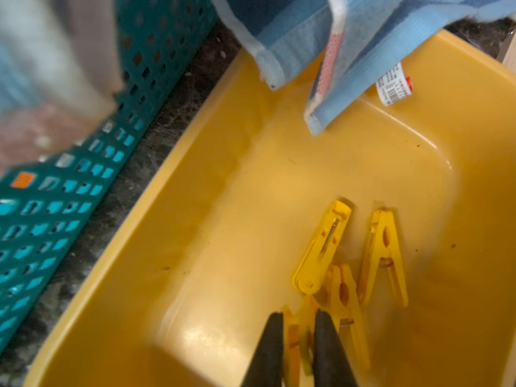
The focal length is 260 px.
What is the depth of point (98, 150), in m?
0.126
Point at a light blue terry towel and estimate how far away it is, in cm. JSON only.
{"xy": [359, 1], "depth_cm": 8.5}
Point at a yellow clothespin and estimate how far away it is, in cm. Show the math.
Location: (311, 271)
Edges: (301, 292), (345, 205)
Apparent span = sqrt((345 - 301)^2 + (292 - 205)^2) = 97 px
Real span: about 5.5 cm
Distance from the camera = focal length * real span / apparent span = 260 * 5.5 / 97 = 14.7 cm
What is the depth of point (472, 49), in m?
0.128
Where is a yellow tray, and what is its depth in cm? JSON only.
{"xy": [456, 156], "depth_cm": 17.3}
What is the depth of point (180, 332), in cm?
14.7
